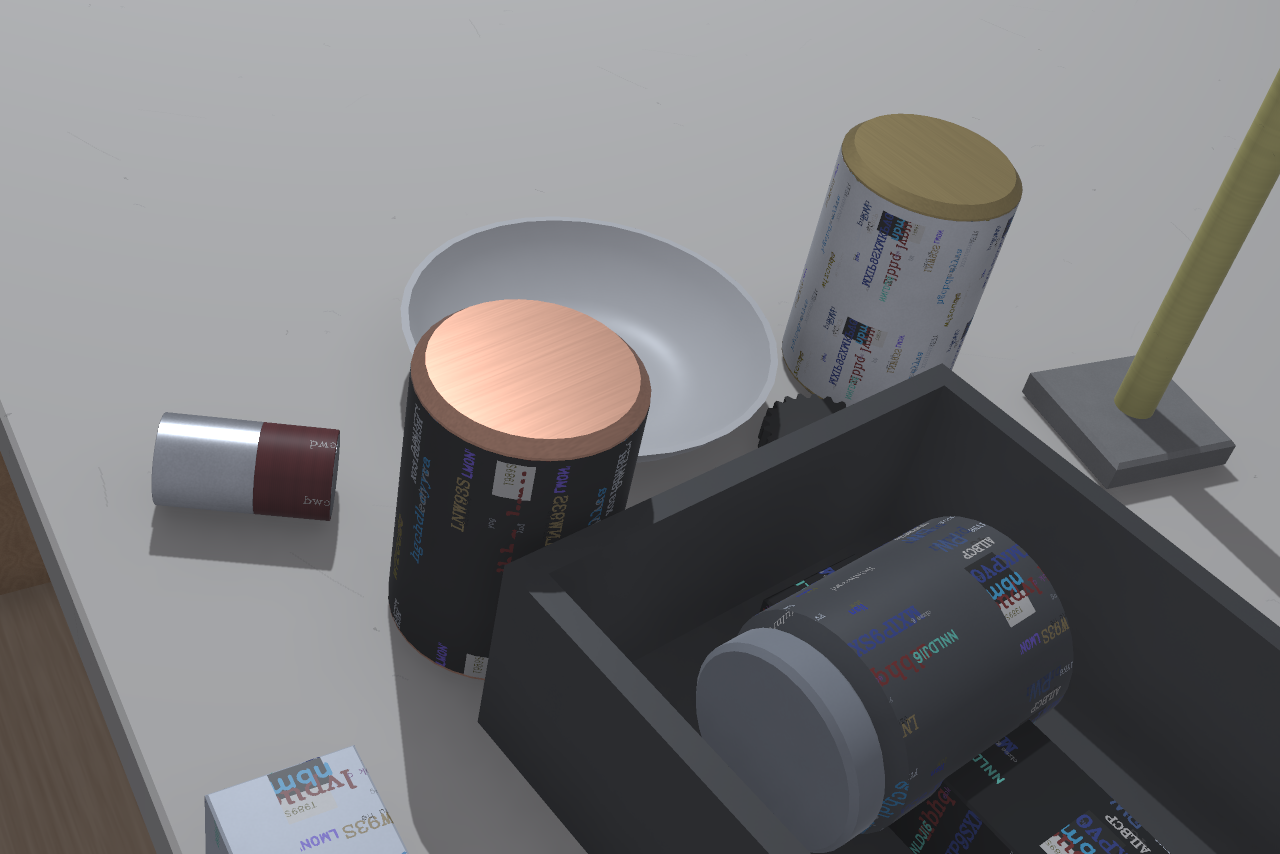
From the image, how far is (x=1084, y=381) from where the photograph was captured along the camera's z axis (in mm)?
673

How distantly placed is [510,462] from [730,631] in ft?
0.453

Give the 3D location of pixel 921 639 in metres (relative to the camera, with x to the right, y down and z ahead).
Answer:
(0.084, 0.063, 0.453)

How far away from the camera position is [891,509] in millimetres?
591

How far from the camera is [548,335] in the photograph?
0.476 m

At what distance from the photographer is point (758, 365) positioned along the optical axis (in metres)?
0.621

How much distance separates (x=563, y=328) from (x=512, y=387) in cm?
3.5

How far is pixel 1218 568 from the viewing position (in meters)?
0.618

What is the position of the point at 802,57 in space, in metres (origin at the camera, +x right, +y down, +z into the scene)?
(0.095, -0.217, 0.892)

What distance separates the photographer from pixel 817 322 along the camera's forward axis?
2.077 feet

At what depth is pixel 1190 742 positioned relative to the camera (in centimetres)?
51.8

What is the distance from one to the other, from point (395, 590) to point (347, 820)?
10.5 centimetres

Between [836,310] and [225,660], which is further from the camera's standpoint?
[836,310]

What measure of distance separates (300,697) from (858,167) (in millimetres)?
289

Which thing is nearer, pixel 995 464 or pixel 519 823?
pixel 519 823

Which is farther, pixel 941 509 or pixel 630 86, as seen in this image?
pixel 630 86

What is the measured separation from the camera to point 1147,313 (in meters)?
0.751
